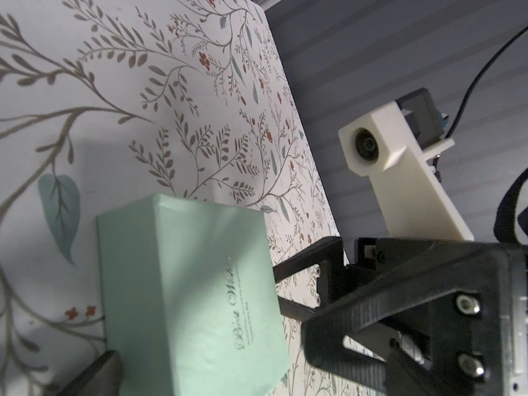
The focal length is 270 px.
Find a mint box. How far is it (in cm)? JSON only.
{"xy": [192, 323], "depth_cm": 9.6}
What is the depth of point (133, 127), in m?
0.144
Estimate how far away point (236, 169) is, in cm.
23.9
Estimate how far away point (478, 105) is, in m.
0.465
